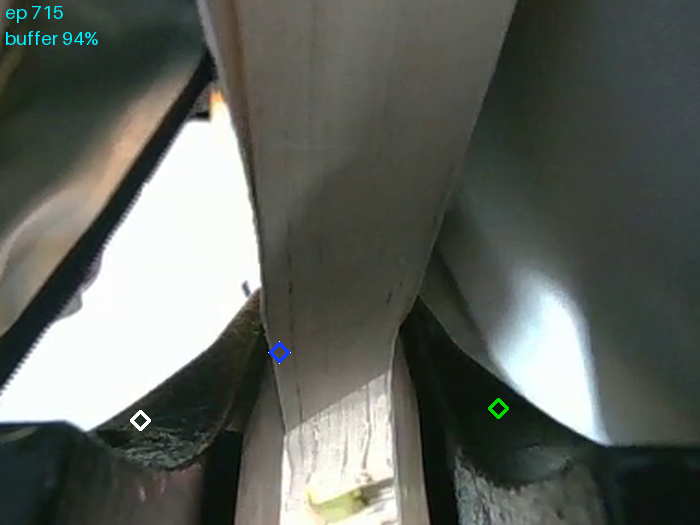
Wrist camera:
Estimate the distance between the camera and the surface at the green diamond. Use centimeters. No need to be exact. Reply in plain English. The surface at the green diamond is at a depth of 8 centimetres.
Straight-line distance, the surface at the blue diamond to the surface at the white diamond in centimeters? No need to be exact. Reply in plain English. distance from the surface at the blue diamond to the surface at the white diamond is roughly 4 centimetres
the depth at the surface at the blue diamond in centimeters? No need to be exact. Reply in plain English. The distance between the lens and the surface at the blue diamond is 12 centimetres.
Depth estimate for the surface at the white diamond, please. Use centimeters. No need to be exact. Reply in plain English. The surface at the white diamond has a depth from the camera of 8 centimetres.
